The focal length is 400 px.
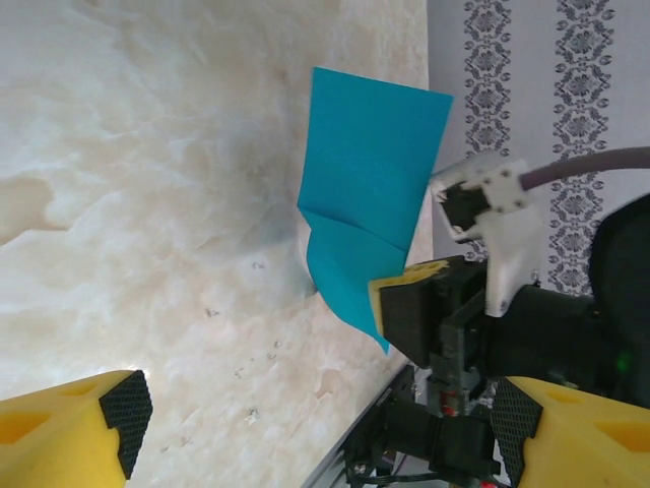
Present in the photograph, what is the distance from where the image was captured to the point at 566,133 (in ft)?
2.012

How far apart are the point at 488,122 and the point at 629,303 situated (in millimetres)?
626

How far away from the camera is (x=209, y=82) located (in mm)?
257

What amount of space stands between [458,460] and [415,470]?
0.353 feet

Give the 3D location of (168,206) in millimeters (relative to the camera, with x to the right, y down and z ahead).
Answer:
(-89, -24, 235)

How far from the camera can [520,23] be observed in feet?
2.026

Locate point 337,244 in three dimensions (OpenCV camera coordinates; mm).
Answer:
(15, -2, 301)

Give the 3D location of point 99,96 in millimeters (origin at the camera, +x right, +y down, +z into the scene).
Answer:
(-110, -76, 198)

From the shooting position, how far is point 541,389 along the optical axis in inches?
3.17

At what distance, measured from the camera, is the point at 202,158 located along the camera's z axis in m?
0.256

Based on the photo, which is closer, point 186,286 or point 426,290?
point 426,290

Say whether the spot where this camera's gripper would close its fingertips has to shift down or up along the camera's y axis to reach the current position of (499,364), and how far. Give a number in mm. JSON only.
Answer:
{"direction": "down", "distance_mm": 26}

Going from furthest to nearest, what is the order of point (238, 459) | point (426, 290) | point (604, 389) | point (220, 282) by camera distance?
1. point (238, 459)
2. point (220, 282)
3. point (426, 290)
4. point (604, 389)

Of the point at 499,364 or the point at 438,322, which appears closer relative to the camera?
the point at 499,364

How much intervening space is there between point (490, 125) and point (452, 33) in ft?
0.556

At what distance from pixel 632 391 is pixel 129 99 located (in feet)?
0.846

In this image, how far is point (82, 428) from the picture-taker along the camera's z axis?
7.0 cm

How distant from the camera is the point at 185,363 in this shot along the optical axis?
250mm

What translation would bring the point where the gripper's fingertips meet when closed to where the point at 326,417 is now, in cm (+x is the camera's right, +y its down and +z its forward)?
(0.7, 13.6, 30.7)

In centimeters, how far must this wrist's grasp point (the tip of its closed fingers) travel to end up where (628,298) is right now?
9.8

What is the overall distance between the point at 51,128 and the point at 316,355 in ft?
0.921

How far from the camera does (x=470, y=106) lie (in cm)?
67.8

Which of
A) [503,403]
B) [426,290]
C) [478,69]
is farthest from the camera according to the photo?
[478,69]

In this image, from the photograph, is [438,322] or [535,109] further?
[535,109]

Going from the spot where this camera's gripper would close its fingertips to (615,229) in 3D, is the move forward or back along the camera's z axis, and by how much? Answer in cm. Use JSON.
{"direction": "forward", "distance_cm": 3.4}

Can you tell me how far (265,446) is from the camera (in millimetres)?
321

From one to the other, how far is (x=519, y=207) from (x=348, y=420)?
13.58 inches
